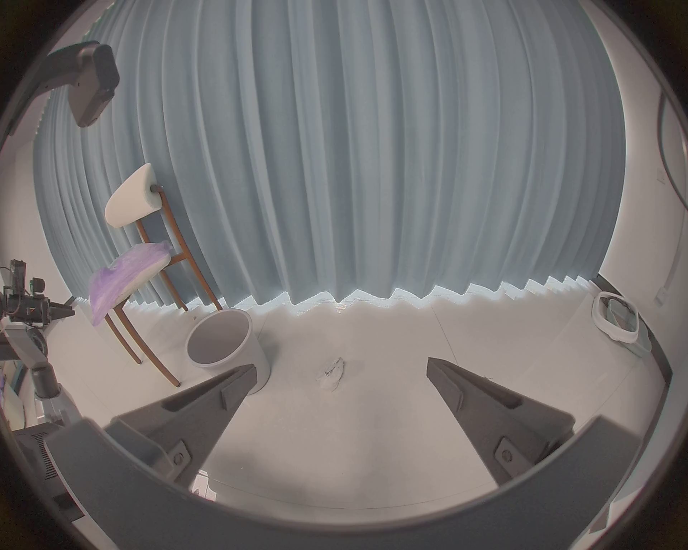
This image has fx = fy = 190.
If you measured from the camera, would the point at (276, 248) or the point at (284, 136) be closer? point at (284, 136)
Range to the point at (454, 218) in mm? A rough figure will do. 656
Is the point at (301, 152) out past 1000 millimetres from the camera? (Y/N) N.
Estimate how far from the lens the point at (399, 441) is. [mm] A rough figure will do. 378
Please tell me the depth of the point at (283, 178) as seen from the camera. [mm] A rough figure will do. 615
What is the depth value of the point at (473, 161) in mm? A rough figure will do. 516
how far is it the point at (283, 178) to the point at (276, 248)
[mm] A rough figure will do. 295
